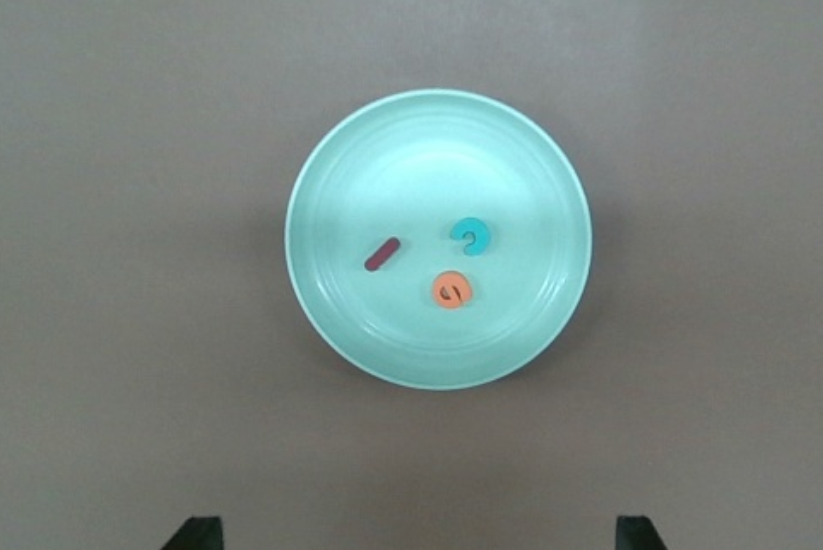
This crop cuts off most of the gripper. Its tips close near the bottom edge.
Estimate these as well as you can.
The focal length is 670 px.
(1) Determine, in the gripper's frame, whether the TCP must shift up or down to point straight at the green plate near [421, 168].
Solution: up
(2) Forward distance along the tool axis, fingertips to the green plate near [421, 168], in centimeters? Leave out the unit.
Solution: 28.4
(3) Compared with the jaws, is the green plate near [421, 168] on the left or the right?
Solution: left
